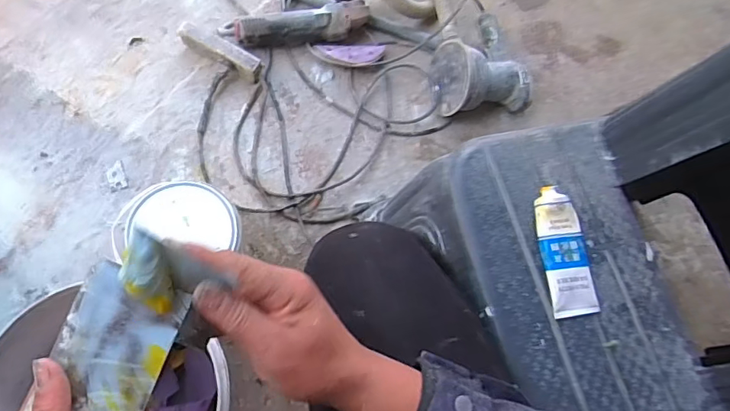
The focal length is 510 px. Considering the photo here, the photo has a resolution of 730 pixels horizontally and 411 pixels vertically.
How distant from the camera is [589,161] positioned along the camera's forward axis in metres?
0.663

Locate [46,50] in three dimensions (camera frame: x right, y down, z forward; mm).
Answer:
(-617, -299, 902)

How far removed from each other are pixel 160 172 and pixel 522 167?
0.594m

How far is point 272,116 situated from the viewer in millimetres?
949

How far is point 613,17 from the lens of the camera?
48.40 inches

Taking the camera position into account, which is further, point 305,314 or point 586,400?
point 586,400

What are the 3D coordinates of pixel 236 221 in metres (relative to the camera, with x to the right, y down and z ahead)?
(-0.183, 0.022, 0.698)

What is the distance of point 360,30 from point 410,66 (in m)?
0.133

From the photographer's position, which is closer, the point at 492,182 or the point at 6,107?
the point at 492,182

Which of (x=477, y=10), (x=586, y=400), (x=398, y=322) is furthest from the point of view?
(x=477, y=10)

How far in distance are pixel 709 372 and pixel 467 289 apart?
0.821 ft

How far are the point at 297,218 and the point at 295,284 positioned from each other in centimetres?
53.2

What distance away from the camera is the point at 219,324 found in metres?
0.333

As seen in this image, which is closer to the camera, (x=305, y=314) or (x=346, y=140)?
(x=305, y=314)

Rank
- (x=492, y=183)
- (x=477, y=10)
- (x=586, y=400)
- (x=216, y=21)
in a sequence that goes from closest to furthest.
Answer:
(x=586, y=400)
(x=492, y=183)
(x=216, y=21)
(x=477, y=10)

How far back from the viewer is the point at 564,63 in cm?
113.2

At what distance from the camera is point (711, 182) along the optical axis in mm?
909

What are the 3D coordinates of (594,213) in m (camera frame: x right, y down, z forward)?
(0.263, 0.008, 0.629)

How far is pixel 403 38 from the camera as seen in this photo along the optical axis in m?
1.054

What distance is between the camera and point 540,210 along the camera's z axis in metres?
0.591

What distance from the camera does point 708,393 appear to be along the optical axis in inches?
22.89

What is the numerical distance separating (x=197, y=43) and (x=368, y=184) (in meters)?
0.422

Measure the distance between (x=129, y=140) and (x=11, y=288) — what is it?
313 millimetres
